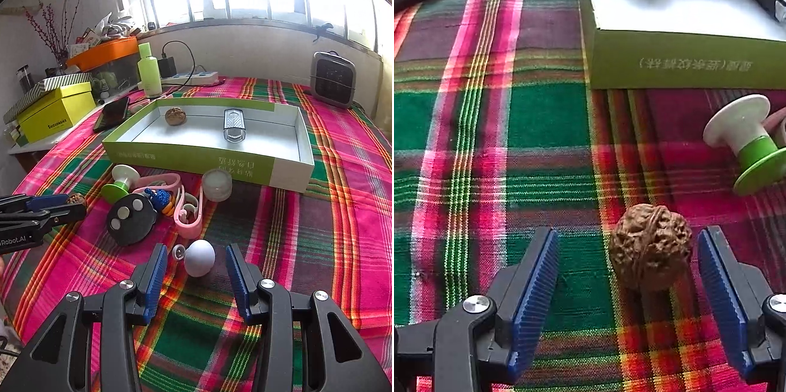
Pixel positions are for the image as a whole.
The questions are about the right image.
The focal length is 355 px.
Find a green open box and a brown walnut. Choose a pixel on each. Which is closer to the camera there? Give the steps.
Green open box: pixel (743, 68), depth: about 17.3 cm
Brown walnut: pixel (651, 253), depth: about 10.6 cm
Compare the depths: 10.6 < 17.3
Answer: brown walnut
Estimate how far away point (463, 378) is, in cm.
5.2
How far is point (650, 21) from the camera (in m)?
0.211
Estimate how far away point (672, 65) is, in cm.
16.5
